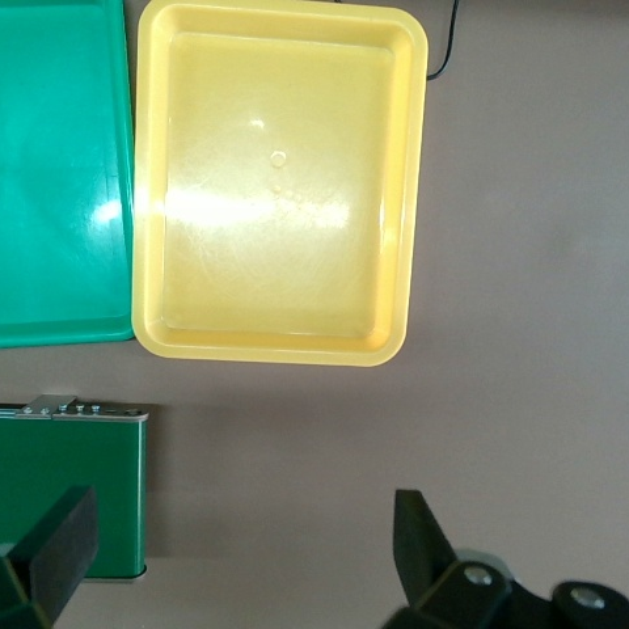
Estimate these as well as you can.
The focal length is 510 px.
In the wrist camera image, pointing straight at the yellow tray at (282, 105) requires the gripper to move up.
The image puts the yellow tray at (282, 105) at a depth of 0.491 m.
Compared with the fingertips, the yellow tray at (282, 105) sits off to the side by 0.013 m to the right.
